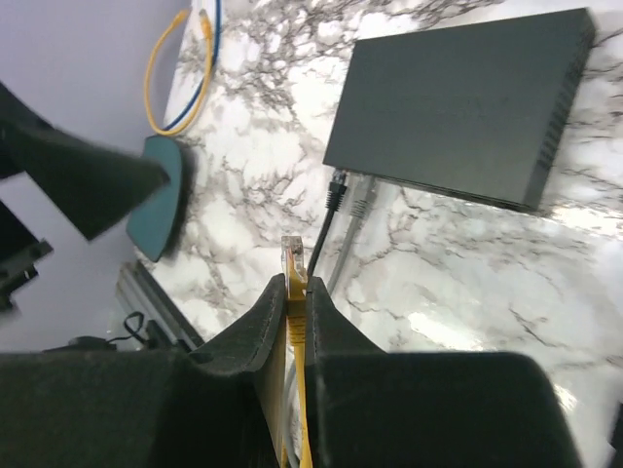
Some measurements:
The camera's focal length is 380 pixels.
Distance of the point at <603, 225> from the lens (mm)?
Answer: 189
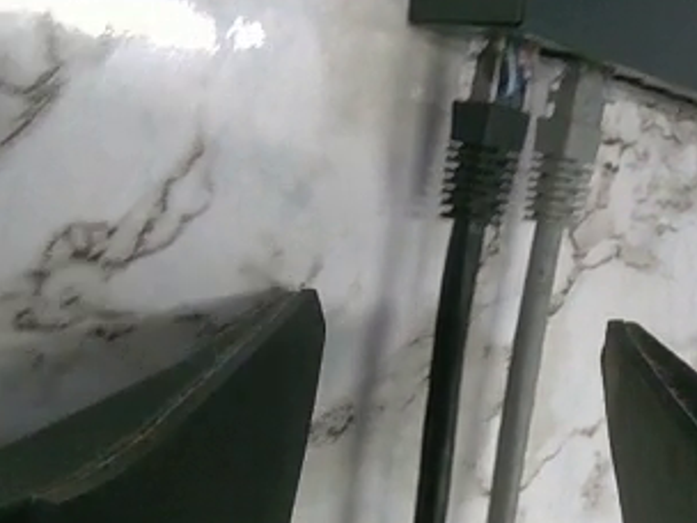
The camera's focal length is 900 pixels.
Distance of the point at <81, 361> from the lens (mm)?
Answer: 130
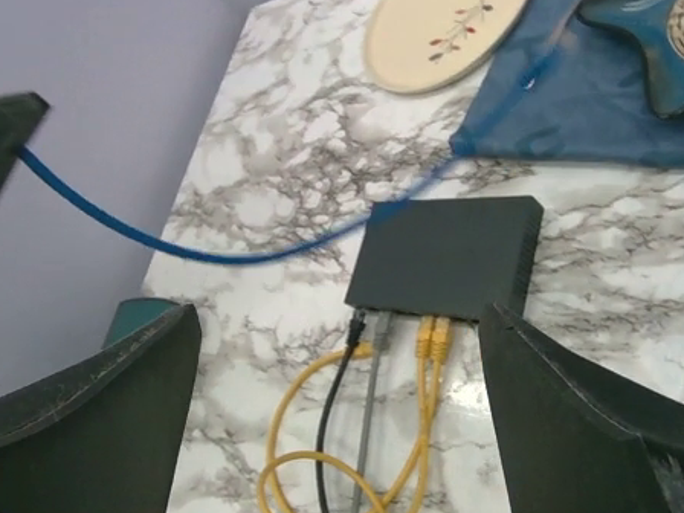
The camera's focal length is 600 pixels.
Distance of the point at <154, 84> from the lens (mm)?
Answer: 870
